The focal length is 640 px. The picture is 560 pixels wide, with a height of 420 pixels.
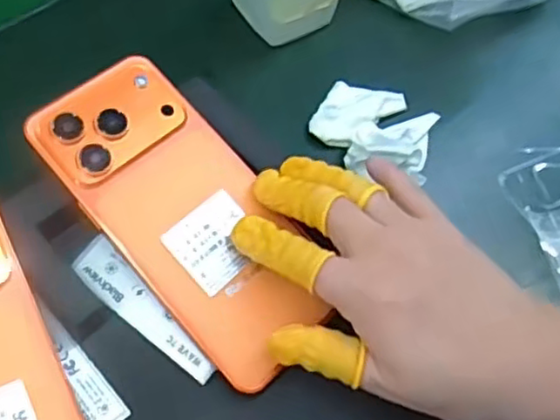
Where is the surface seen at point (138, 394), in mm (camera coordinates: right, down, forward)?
(-63, 80, 283)

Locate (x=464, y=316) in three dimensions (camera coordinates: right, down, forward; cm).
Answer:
(6.9, 4.0, 25.8)

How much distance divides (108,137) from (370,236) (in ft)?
0.427

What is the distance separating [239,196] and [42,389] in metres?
0.123

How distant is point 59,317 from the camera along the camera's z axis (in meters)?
0.285

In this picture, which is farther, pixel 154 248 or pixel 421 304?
pixel 154 248

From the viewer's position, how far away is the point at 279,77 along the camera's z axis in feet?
1.279

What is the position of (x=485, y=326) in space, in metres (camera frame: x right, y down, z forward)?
(0.077, 0.044, 0.258)

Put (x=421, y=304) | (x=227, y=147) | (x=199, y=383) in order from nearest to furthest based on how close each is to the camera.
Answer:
(x=421, y=304)
(x=199, y=383)
(x=227, y=147)

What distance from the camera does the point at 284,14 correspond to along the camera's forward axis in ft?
1.233

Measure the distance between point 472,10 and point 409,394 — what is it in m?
0.265

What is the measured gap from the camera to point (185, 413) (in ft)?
0.939

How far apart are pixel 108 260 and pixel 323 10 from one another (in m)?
0.207

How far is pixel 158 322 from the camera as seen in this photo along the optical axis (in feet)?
0.968

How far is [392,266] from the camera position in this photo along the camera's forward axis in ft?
0.868

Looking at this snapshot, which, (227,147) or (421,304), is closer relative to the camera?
(421,304)

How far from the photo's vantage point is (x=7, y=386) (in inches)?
9.68

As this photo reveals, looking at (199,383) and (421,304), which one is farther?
(199,383)

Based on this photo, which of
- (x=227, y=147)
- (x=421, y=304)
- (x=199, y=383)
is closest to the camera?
(x=421, y=304)

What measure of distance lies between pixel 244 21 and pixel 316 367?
0.233 meters

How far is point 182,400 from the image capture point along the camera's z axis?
0.287 metres

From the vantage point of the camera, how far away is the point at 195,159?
31.2cm

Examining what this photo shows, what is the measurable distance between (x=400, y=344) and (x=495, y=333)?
3.6 cm
